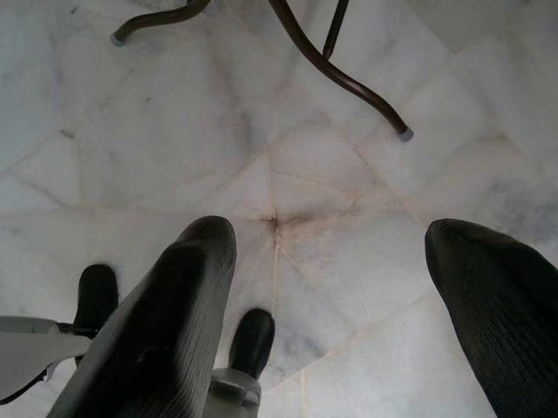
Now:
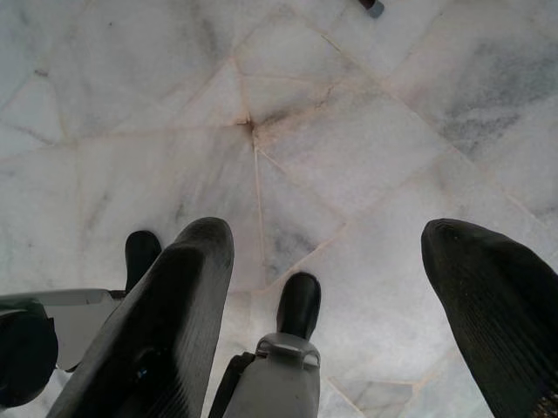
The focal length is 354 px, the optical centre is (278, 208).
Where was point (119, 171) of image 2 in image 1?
[134, 248]
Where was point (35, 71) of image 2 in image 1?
[61, 131]
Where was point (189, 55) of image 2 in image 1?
[223, 143]
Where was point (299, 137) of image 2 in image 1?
[321, 241]
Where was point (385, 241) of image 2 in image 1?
[392, 357]
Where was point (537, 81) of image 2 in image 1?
[541, 223]
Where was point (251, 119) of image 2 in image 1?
[276, 217]
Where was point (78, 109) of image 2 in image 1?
[100, 176]
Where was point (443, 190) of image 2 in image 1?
hidden
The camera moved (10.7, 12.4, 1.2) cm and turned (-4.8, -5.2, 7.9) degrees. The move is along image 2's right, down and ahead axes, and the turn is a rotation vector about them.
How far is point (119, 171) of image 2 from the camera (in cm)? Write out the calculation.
Same point in image 1: (134, 248)
Lens distortion: small
Without the rotation = (134, 248) rotated by (4.8, 5.2, -7.9) degrees = (176, 234)
Shift in y = 234 - 171 = 63 px
Pixels from centre = 234 - 208 = 26 px
Depth = (focal length * move down - pixels from centre * move ahead) / shift = (354 * 12.4 - 26 * 1.2) / 63 = (4389.6 - 31.2) / 63 = 4358.4 / 63 = 69.2 cm
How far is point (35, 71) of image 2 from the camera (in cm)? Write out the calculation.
Same point in image 1: (61, 131)
Lens distortion: small
Without the rotation = (61, 131) rotated by (4.8, 5.2, -7.9) degrees = (90, 132)
Shift in y = 132 - 71 = 61 px
Pixels from centre = 132 - 208 = -76 px
Depth = (focal length * move down - pixels from centre * move ahead) / shift = (354 * 12.4 - (-76) * 1.2) / 61 = (4389.6 - (-91.2)) / 61 = 4480.8 / 61 = 73.5 cm
